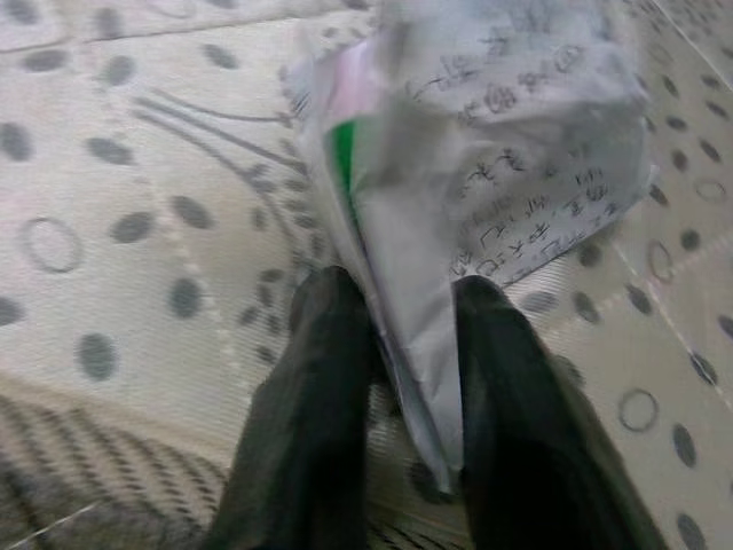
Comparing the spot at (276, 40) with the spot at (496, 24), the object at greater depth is the spot at (276, 40).
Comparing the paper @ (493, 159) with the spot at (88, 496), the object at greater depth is the paper @ (493, 159).
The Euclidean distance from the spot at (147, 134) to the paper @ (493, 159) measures 7.0cm.
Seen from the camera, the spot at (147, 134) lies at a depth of 9.5cm.
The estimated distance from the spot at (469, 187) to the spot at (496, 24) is 3.0cm.
